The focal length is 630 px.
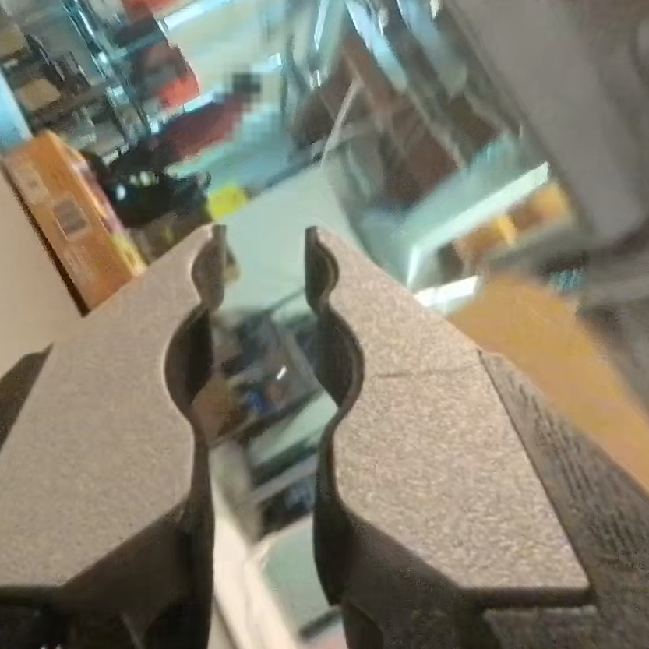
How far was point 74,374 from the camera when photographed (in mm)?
89

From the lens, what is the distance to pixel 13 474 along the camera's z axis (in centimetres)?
7.4

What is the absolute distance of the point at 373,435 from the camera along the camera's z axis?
8.4 centimetres

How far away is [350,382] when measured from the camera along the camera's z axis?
0.094m

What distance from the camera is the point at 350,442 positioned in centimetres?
8.2

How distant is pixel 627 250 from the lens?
3343 millimetres

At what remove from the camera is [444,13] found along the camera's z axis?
368.7cm
